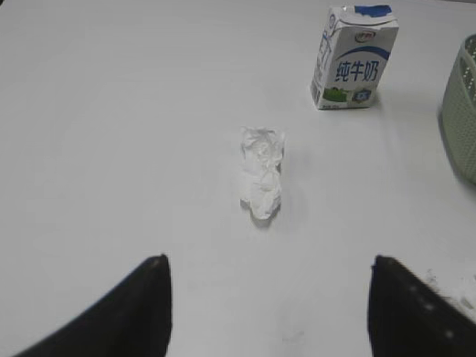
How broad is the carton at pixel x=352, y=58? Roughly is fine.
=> ~7 cm
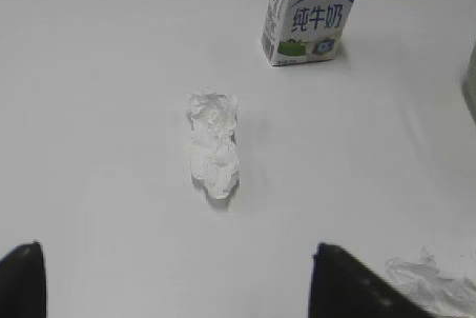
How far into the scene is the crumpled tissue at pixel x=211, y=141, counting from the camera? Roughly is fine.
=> ~41 cm
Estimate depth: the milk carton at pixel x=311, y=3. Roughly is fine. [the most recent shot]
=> ~45 cm
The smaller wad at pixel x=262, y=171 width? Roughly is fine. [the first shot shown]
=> ~4 cm
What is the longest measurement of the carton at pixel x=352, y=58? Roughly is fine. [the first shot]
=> ~11 cm
